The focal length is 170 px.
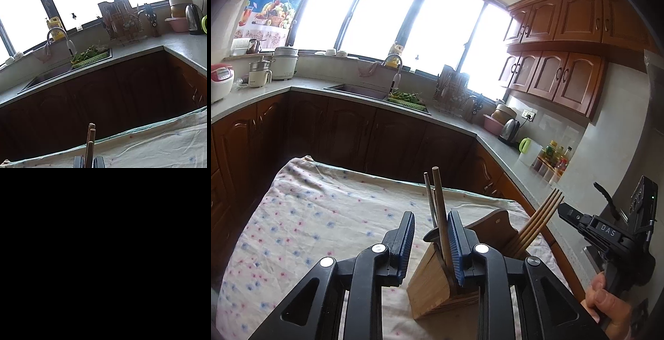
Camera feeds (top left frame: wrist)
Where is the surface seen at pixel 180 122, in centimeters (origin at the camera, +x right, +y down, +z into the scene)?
(20.2, 9.3, 41.2)

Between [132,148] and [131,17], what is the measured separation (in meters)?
1.21

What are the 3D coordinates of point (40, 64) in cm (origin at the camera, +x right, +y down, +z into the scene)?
(-64.4, -21.6, 169.7)

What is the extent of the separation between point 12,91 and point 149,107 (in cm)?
128.9

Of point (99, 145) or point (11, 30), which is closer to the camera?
point (99, 145)

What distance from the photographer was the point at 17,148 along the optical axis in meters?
1.41

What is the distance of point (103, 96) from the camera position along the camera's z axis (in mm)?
1207

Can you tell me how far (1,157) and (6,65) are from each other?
40.81 inches

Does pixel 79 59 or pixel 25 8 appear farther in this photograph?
pixel 25 8

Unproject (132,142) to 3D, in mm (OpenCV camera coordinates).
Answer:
(76, 144, 413)

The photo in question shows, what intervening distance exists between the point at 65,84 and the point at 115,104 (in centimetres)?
37.7

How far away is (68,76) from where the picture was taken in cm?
116.1

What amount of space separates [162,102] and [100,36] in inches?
31.97

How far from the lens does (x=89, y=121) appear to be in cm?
128.6

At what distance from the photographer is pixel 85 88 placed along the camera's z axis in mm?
1189

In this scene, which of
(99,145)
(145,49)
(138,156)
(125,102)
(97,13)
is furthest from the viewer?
(97,13)

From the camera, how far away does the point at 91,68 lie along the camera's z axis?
1.13 metres

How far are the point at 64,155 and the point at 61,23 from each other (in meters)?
1.53

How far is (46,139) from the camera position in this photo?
1356 mm

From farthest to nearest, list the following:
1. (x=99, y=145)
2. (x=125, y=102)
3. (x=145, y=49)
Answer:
(x=125, y=102), (x=145, y=49), (x=99, y=145)

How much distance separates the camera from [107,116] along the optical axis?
126.5 centimetres

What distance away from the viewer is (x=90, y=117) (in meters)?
1.27
